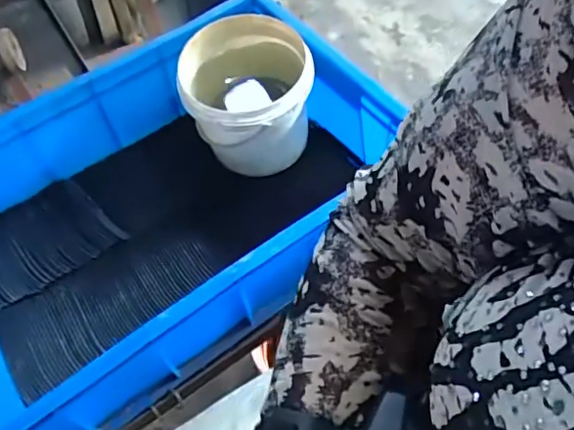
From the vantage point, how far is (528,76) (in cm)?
19.2

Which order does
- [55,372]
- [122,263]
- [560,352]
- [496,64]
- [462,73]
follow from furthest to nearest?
[122,263] > [55,372] > [462,73] > [496,64] > [560,352]

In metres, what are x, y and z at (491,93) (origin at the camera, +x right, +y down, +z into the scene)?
(0.077, -0.046, 0.202)

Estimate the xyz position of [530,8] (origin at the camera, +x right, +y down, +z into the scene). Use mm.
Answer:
(89, -76, 195)

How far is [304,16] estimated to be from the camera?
6.393 feet

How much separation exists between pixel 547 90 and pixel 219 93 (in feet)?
2.033

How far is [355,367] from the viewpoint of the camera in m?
0.278

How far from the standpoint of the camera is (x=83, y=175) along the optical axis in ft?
2.408

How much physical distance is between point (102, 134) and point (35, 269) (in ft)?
0.627

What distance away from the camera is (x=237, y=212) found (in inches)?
28.43

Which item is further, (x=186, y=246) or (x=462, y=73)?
(x=186, y=246)

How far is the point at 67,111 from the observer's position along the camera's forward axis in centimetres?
66.4

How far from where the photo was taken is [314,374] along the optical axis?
0.280 m

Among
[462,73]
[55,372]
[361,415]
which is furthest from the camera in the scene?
[55,372]

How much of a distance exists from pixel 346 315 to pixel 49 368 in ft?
1.482

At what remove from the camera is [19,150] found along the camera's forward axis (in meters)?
0.662

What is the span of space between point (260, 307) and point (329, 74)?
0.298 metres

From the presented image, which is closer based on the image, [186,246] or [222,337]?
[222,337]

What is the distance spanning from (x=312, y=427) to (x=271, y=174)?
0.493 metres

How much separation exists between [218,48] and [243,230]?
9.38 inches

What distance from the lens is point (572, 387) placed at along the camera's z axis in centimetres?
16.5

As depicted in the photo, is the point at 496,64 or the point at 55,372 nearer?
the point at 496,64

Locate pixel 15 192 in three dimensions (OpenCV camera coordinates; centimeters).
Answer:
(-35.1, -3.0, 70.2)
